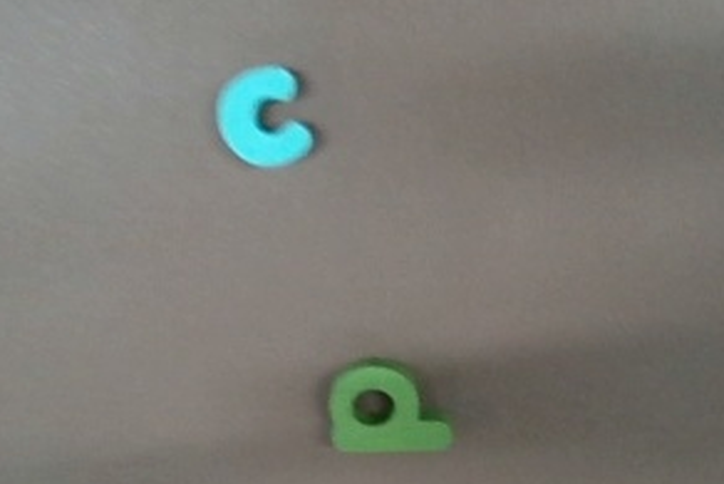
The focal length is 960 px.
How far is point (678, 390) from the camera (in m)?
0.27
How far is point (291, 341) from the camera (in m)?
0.27
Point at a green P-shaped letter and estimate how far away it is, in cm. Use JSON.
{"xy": [360, 430], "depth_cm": 26.3}
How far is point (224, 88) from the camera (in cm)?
25.4
